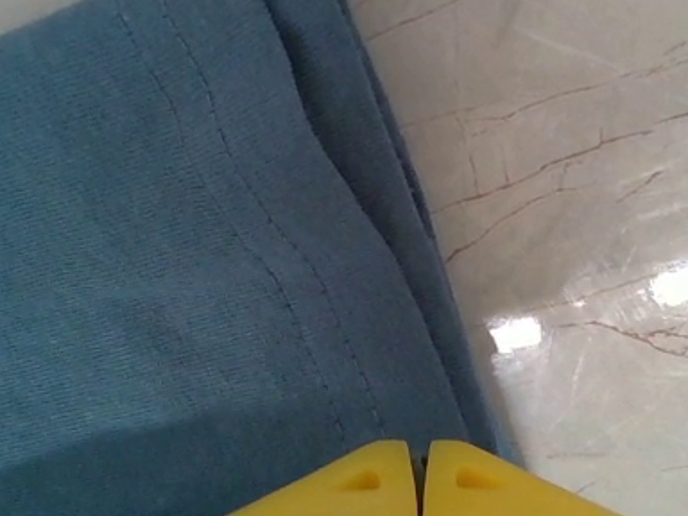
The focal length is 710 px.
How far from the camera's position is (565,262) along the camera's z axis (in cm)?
10.6

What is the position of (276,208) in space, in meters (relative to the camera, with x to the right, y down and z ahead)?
(-0.010, -0.007, 0.105)

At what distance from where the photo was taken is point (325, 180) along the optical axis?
10.2 cm

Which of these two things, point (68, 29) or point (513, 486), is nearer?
point (513, 486)

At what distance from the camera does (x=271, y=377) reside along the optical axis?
11.8 centimetres

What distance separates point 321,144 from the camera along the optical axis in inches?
3.97

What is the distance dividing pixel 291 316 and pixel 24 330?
0.044 meters

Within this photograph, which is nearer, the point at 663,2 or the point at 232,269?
the point at 663,2

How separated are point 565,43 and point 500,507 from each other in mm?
60

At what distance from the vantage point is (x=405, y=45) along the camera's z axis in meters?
0.095

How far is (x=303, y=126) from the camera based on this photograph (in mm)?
99

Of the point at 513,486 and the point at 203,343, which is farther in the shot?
the point at 203,343

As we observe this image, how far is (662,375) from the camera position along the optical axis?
0.112 meters

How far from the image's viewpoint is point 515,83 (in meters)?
0.095

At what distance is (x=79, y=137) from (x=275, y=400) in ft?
0.168

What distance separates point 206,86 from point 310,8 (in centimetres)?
1.8

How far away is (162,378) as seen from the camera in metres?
0.120

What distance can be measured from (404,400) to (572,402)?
0.093ft

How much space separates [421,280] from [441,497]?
0.127 ft

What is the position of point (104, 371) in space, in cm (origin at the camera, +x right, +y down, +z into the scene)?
(-3.9, 1.9, 12.1)

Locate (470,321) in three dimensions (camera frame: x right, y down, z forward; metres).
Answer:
(0.020, 0.010, 0.112)
